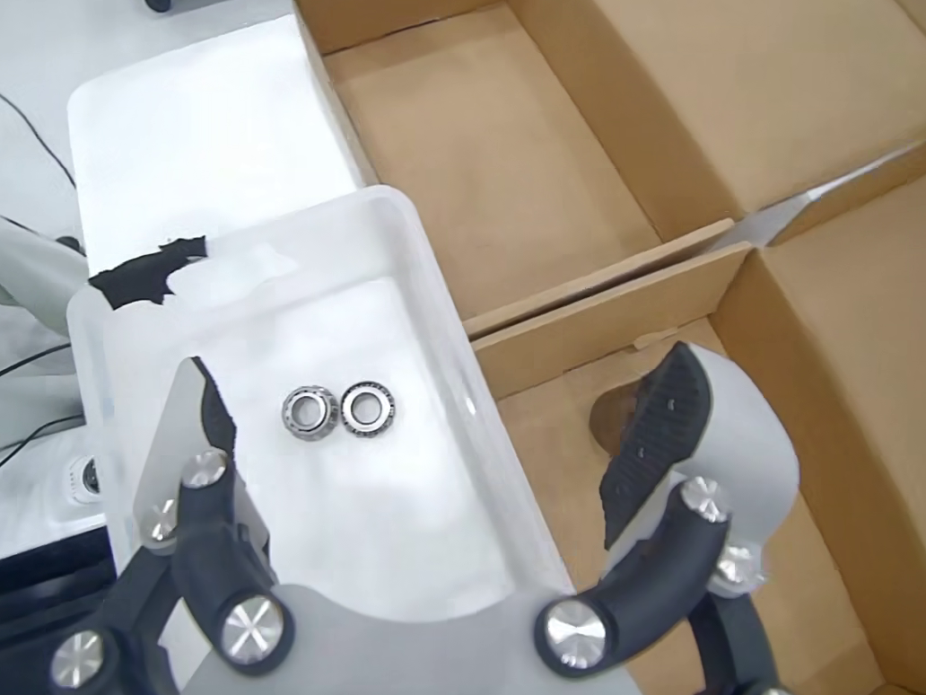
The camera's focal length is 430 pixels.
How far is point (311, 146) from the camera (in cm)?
36.2
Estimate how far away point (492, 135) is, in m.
0.36
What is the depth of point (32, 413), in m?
0.53
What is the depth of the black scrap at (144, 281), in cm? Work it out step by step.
Physical size ≈ 6.1 cm
Opposite edges: (106, 298), (207, 255)
Size in the image = √((207 - 106)² + (298 - 255)²) = 110 px
Depth = focal length × physical size / size in the image = 430 × 6.1 / 110 = 23.8 cm
